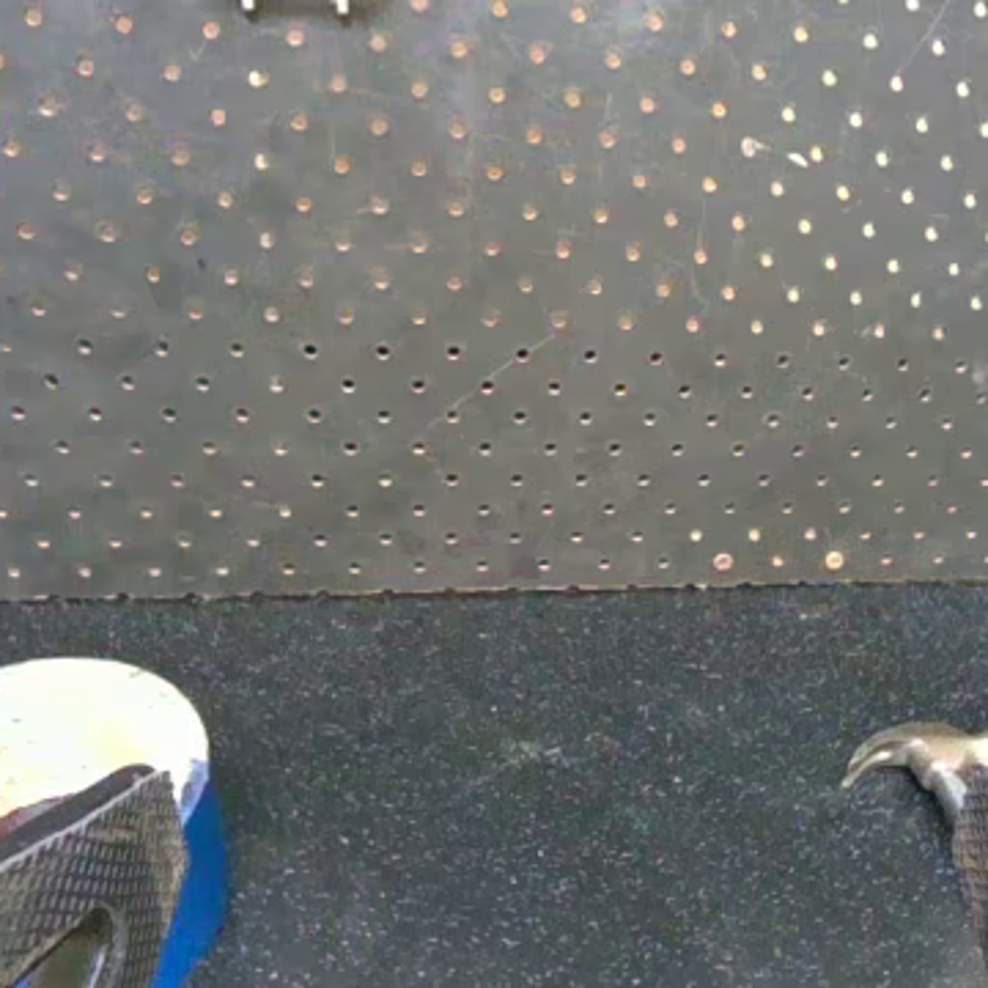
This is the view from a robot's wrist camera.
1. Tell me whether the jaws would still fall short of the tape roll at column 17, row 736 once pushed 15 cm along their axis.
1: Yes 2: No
2
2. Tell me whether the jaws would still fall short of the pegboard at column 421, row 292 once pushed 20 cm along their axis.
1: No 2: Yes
2
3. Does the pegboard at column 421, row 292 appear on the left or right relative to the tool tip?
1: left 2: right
1
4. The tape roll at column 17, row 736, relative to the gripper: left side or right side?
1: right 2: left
2
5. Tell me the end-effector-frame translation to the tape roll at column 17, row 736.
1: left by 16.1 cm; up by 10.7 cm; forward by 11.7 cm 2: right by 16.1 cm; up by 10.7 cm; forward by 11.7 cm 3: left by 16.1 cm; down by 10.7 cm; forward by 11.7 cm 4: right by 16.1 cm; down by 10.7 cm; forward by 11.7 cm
3
